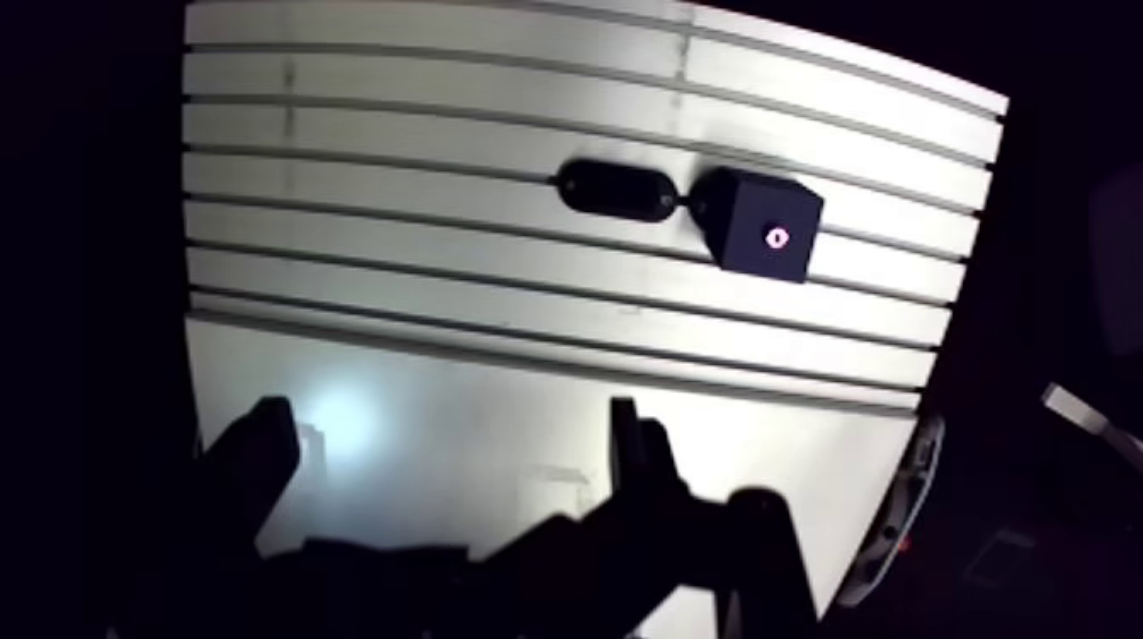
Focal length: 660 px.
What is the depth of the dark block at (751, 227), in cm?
53.3
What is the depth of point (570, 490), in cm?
67.0
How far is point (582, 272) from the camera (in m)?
0.592
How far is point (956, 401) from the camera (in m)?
1.705
